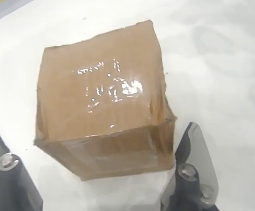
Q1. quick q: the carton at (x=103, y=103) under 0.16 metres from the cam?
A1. Yes

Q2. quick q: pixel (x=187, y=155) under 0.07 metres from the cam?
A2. No

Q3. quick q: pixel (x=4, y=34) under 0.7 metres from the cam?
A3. Yes

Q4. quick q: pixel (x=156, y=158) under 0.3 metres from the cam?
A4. Yes

